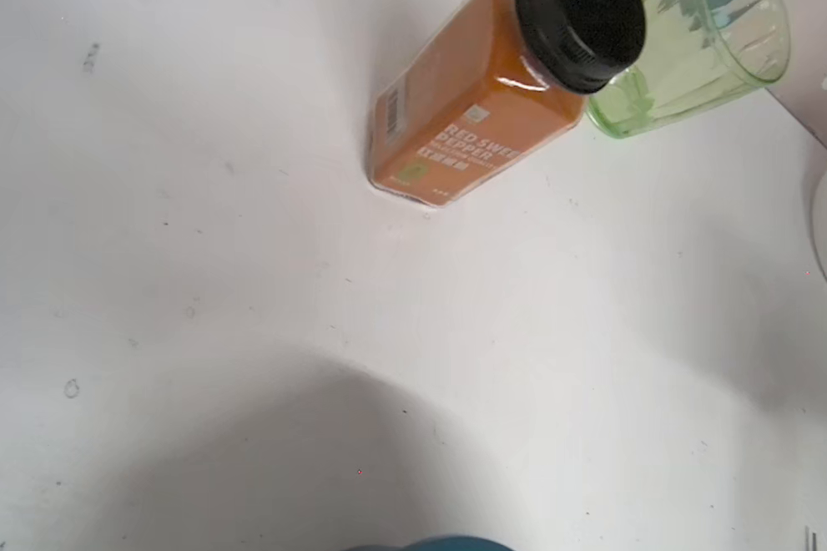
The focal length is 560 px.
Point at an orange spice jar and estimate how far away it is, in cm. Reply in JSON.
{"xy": [544, 32], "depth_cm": 16.6}
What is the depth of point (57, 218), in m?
0.189
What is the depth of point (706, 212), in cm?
36.9
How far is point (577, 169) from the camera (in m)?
0.316
